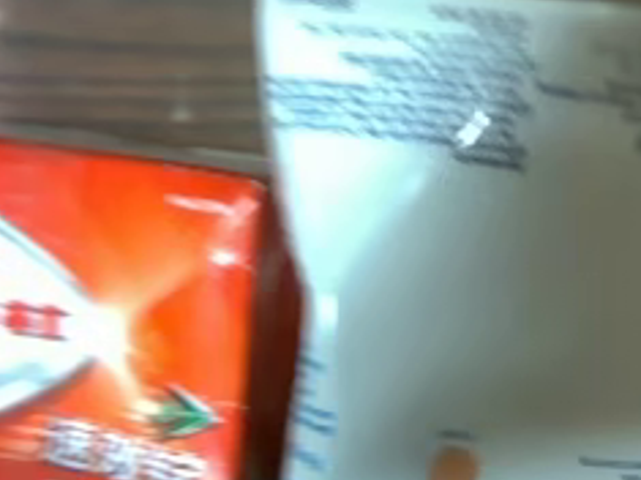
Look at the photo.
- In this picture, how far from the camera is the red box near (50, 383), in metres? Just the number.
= 0.145
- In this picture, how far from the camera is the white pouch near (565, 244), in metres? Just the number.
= 0.114
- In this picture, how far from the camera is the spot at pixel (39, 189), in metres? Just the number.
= 0.141
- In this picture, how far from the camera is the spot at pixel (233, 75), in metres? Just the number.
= 0.170
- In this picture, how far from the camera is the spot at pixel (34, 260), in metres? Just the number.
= 0.143
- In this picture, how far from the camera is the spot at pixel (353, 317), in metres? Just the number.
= 0.122
